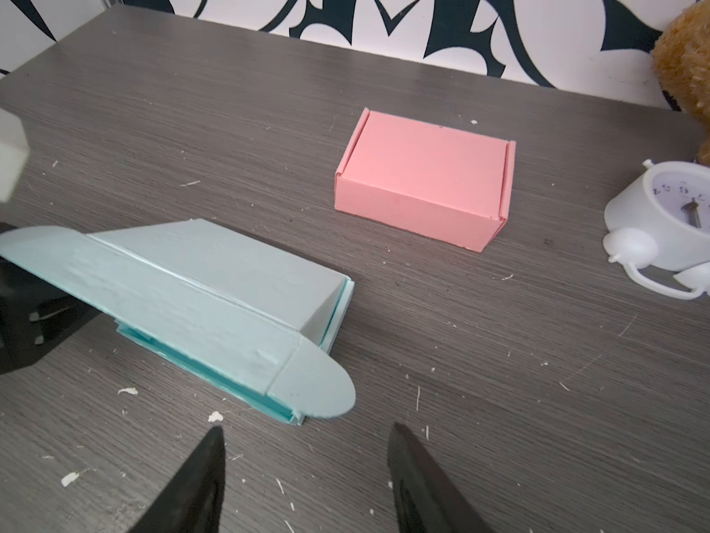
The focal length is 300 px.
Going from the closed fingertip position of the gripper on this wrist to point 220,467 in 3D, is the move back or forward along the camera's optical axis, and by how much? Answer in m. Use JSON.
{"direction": "back", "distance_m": 0.023}

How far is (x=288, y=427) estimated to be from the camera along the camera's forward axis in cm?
21.2

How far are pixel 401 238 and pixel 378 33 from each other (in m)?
0.37

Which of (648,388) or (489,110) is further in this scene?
(489,110)

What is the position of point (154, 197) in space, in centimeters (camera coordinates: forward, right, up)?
(31.4, -23.1, 7.4)

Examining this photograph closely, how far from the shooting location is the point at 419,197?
0.27 meters

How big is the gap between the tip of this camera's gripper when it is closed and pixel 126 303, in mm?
97

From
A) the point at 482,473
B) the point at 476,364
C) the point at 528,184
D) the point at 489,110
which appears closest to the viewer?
the point at 482,473

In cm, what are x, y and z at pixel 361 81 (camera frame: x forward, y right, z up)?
(44.9, 0.7, 25.6)

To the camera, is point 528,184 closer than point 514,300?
No

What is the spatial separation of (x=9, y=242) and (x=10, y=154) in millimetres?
59

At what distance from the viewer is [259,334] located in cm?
12.7

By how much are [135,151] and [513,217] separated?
0.45m

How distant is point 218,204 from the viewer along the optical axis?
1.024 ft

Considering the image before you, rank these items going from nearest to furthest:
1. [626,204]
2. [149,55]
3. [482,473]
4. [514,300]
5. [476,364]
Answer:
[482,473] → [476,364] → [514,300] → [626,204] → [149,55]

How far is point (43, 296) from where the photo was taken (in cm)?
13.1

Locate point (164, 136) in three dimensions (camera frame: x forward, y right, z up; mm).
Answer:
(367, -256, 163)

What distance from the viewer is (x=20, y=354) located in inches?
5.32

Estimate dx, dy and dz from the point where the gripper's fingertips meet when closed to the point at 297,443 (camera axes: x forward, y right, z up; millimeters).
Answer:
(114, -29, -66)

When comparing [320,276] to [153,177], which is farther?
[153,177]

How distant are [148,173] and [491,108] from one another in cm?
44.5

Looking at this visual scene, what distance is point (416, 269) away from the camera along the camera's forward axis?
0.29 meters

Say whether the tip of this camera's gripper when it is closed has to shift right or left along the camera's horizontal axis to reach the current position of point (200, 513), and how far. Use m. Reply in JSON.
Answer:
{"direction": "left", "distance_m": 0.019}

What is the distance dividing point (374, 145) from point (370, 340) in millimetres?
180

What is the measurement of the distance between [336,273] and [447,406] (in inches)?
4.83

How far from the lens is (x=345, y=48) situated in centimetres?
49.4

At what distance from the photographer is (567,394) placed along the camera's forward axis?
0.792 ft
